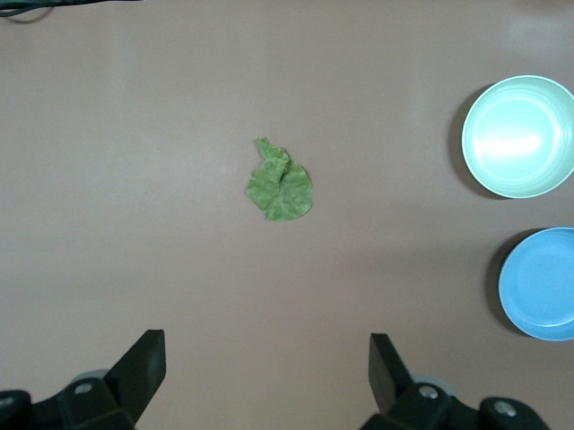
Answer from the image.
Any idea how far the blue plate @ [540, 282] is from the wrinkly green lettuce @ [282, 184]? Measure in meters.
0.479 m
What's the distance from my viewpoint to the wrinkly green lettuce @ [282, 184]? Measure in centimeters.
60.7 cm
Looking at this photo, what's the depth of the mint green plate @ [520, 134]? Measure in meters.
0.576 m
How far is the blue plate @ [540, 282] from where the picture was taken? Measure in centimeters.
59.6 cm
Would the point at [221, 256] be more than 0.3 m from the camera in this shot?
yes
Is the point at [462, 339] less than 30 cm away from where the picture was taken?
no
